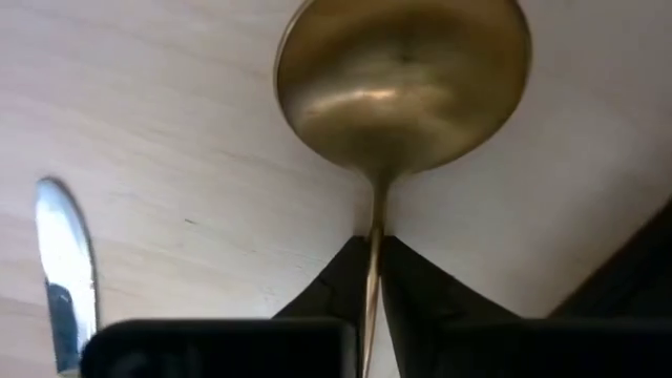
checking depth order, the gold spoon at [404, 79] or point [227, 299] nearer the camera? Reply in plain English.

Between the gold spoon at [404, 79] and point [227, 299], the one that comes first in depth is the gold spoon at [404, 79].

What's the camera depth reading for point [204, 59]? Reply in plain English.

Along the camera's viewing axis, point [204, 59] is 83 mm out.

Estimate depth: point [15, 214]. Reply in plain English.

Point [15, 214] sits 112 mm from the camera.

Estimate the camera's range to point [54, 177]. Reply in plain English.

The camera sees point [54, 177] at a depth of 103 mm.

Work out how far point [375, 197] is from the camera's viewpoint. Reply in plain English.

From where the picture was taken, point [375, 197] is about 95 mm away.

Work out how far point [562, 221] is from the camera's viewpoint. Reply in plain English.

The estimated depth of point [562, 221] from the camera is 95 mm.

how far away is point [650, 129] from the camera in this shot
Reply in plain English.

Point [650, 129] lies at roughly 81 mm from the camera.

